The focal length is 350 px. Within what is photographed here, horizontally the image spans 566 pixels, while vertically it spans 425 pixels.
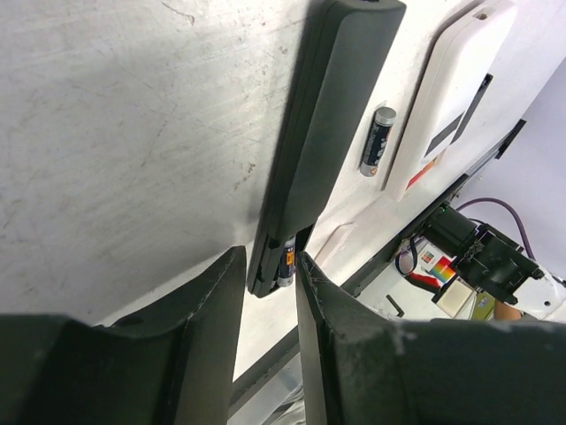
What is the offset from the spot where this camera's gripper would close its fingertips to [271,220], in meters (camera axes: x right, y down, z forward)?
(0.001, -0.015, 0.000)

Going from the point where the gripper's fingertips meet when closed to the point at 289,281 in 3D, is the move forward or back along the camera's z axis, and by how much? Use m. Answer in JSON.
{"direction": "forward", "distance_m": 0.046}

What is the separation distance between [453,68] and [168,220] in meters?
0.150

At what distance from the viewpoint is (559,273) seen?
0.743m

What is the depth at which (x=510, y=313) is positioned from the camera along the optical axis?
46.2 centimetres

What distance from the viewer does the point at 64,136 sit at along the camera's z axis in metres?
0.072

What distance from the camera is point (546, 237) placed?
726 mm

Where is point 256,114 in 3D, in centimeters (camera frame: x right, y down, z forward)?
(-0.8, -3.3, 11.1)

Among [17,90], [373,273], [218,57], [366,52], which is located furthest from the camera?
[373,273]

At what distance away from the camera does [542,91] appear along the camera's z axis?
0.603m

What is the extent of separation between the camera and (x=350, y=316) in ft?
0.258

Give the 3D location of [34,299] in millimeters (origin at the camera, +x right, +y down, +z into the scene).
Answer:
(-68, 23, 94)

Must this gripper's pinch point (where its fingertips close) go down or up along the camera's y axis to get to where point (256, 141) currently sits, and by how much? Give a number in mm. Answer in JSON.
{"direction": "up", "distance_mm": 43}

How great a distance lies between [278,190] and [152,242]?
51mm

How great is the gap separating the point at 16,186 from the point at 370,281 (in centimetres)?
51.1

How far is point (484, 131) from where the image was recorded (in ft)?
1.430

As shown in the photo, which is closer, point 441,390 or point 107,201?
point 441,390

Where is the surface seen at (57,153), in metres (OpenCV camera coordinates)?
(-0.048, -0.013, 0.074)

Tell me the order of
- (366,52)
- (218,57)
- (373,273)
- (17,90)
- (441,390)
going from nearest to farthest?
(441,390) → (17,90) → (218,57) → (366,52) → (373,273)

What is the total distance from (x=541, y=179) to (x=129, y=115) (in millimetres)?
813

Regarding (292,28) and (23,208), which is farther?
(292,28)

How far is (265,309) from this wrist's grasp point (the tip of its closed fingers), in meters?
0.116

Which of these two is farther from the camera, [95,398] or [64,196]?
[64,196]

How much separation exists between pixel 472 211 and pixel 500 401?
895 millimetres

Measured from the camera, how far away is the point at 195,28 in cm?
7.8

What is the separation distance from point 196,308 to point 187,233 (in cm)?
4.7

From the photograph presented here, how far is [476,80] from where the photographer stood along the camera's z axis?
197 mm
